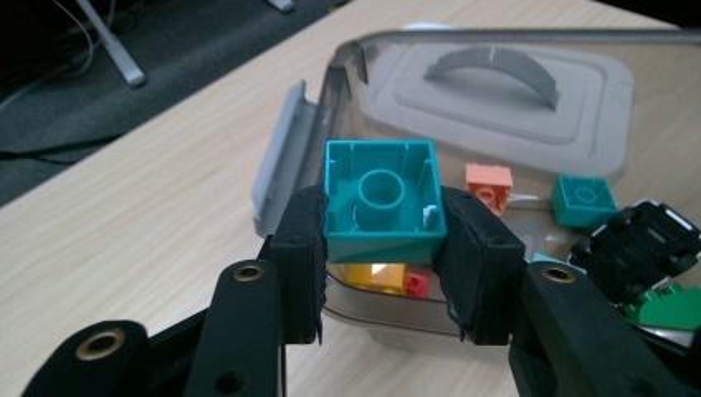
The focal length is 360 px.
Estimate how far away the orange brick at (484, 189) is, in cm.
25.1
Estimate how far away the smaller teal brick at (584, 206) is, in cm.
27.0
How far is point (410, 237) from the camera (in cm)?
9.5
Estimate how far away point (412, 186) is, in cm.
12.8
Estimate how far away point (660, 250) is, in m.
0.205
